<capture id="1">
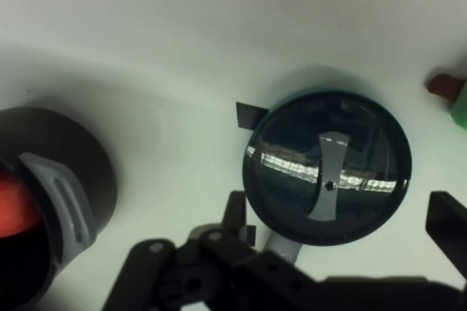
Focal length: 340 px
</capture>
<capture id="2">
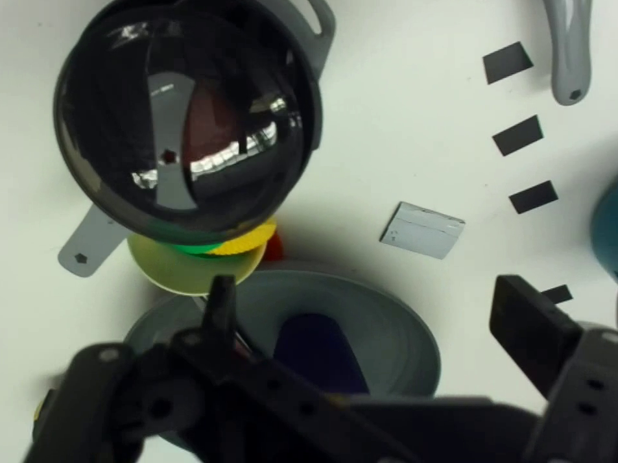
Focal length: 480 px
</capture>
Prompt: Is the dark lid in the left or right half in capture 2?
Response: left

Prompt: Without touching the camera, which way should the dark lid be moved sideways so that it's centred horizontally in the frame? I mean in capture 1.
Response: left

